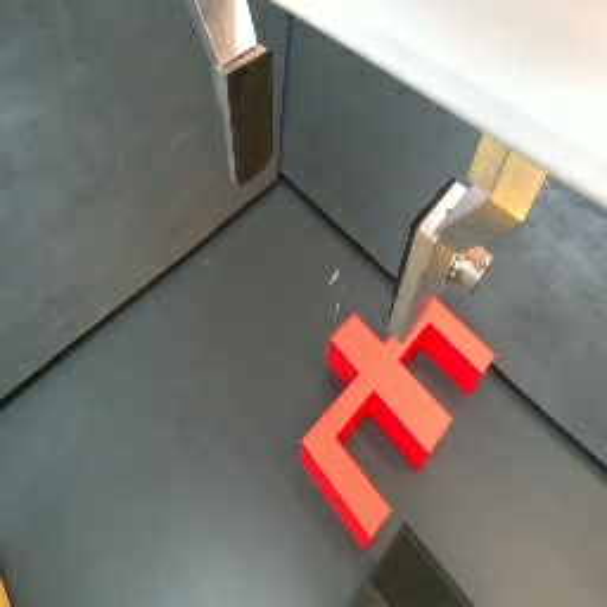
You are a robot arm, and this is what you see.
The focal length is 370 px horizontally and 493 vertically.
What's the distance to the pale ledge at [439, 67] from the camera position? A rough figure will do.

7 centimetres

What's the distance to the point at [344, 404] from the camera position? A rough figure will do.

28 centimetres

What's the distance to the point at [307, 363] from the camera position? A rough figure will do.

33 centimetres

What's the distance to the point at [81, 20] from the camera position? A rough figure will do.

32 centimetres

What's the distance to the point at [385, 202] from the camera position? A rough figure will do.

37 centimetres

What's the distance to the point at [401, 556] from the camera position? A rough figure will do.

23 centimetres

